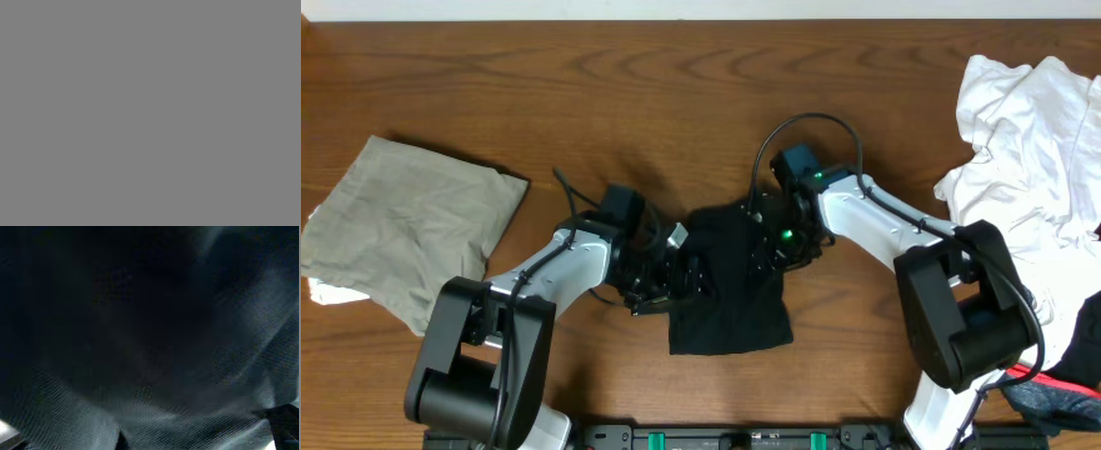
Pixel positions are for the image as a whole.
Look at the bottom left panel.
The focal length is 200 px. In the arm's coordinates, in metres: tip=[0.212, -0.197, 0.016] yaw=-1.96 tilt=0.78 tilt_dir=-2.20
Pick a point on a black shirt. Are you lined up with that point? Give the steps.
Black shirt: at (160, 338)
Spot straight below the gripper: (171, 410)
Error right in the image ≈ -0.005 m
Error up in the image ≈ 0.043 m
Image right, in the arm's axes = (cos(yaw), sin(yaw)) = (cos(-1.96), sin(-1.96)) = (-0.379, -0.925)
Image up, in the arm's axes = (-sin(yaw), cos(yaw)) = (0.925, -0.379)
Move = error right × image right + error up × image up = -0.005 × (-0.379, -0.925) + 0.043 × (0.925, -0.379) = (0.042, -0.012) m
New position = tip + move = (0.212, -0.197) + (0.042, -0.012) = (0.254, -0.209) m
Length of the move = √(0.042² + (-0.012)²) = 0.044 m
Lined up (within 0.02 m)? 0.044 ≥ 0.02, so no
